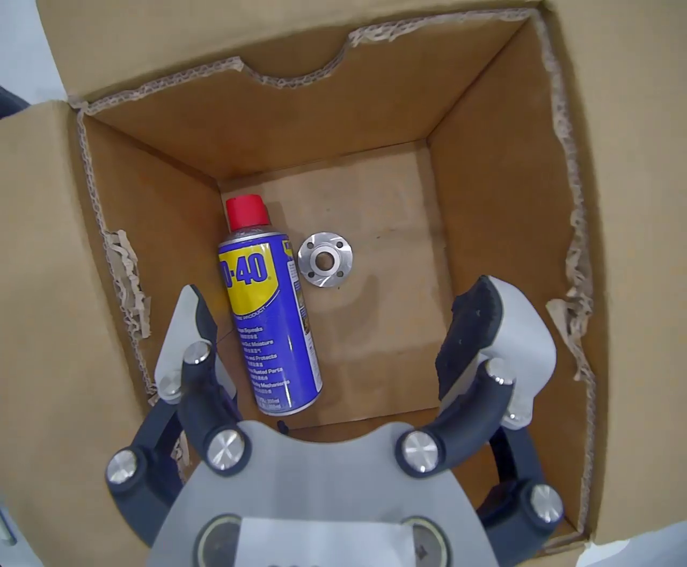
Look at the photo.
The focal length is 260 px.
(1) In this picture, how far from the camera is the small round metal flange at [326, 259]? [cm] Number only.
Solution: 26.2
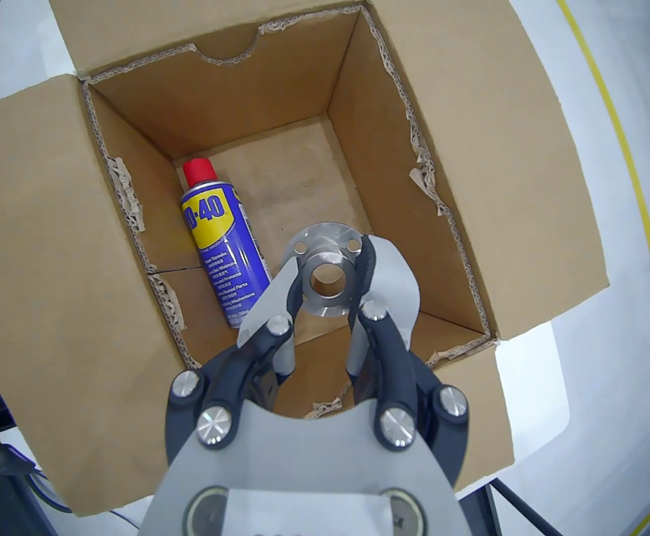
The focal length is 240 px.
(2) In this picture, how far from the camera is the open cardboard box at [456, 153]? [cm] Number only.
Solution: 18.2
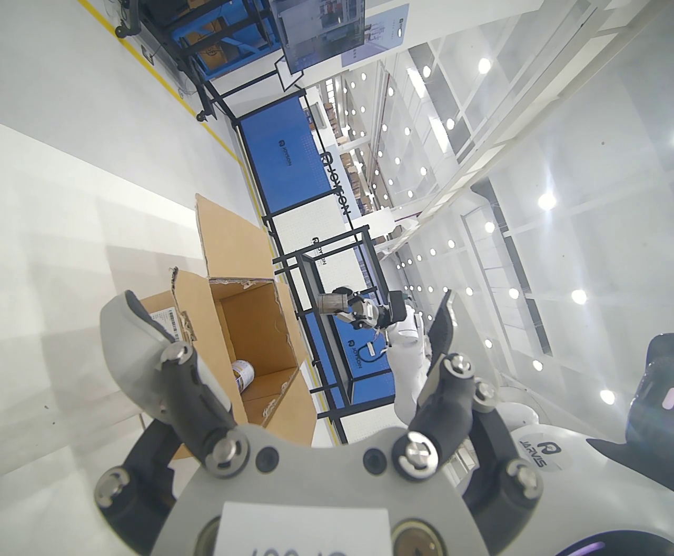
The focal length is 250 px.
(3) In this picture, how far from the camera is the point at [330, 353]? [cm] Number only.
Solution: 120.9
